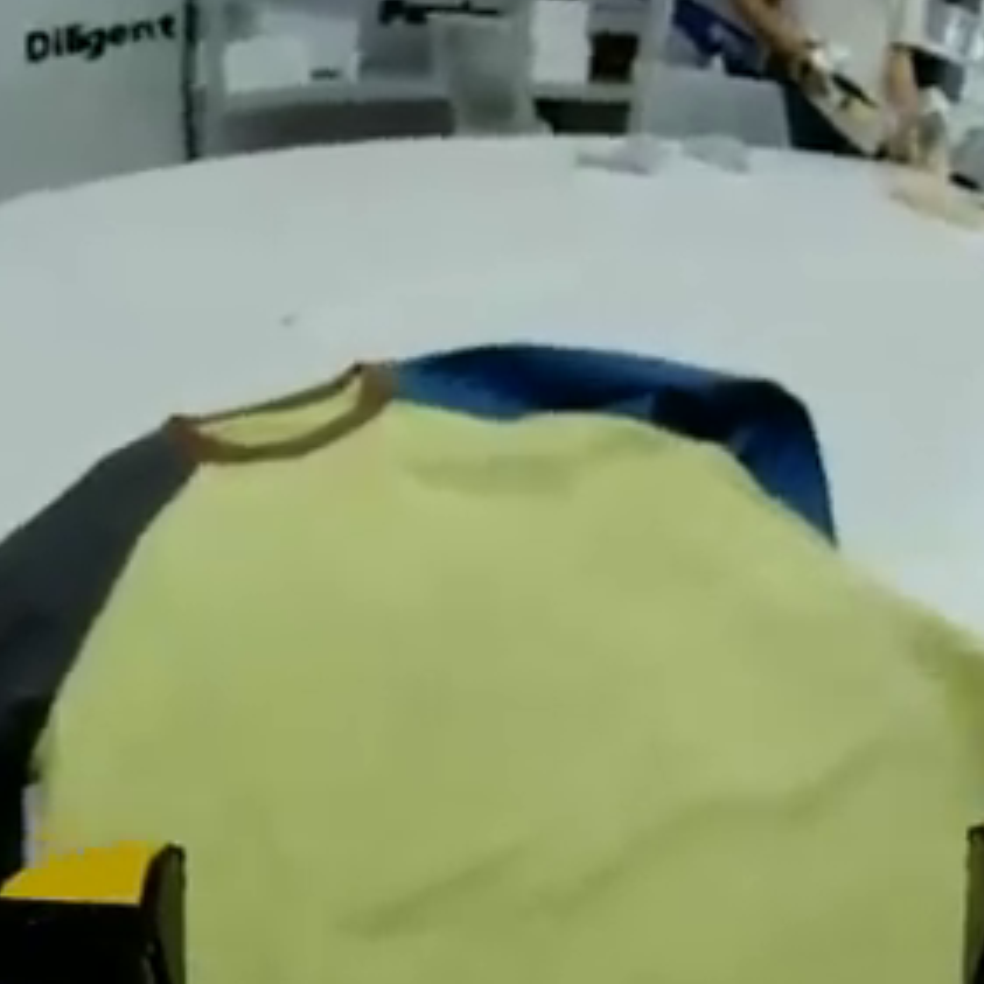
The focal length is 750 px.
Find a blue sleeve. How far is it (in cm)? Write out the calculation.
Pixel: (737, 414)
Endpoints: (463, 350), (819, 466)
Span in pixels = √((819 − 463)² + (466 − 350)²) = 374 px
Actual span ≈ 22.3 cm
Distance from the camera = focal length × actual span ÷ span in pixels = 750 × 22.3 ÷ 374 = 44.7 cm
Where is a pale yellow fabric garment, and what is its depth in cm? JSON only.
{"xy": [572, 793], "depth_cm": 24.2}
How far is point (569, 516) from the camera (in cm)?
35.7
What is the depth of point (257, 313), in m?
0.501
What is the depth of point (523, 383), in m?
0.433
